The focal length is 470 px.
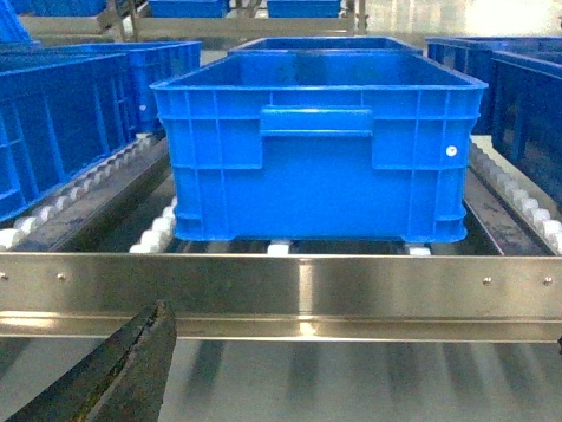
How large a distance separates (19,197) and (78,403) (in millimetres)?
610

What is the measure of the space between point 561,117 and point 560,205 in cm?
11.9

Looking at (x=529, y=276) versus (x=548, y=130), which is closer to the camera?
(x=529, y=276)

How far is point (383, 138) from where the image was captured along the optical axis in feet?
1.49

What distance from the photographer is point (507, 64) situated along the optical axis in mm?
785

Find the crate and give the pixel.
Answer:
(319,140)

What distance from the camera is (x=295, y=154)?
0.47 m

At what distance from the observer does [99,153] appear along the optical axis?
81.7 cm

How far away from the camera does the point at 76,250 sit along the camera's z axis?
53.6cm

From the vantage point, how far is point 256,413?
742 mm

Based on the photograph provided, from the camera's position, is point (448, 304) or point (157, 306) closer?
point (157, 306)

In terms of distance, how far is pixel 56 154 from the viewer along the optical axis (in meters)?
0.68

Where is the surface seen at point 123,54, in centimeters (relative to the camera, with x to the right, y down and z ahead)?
(-28.4, -28.3, 89.1)

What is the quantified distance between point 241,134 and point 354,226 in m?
0.15

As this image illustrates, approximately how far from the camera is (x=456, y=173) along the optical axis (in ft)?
1.53

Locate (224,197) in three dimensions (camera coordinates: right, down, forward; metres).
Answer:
(-0.057, -0.013, 0.498)

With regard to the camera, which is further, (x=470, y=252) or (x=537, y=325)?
(x=470, y=252)

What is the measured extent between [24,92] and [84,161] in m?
0.17
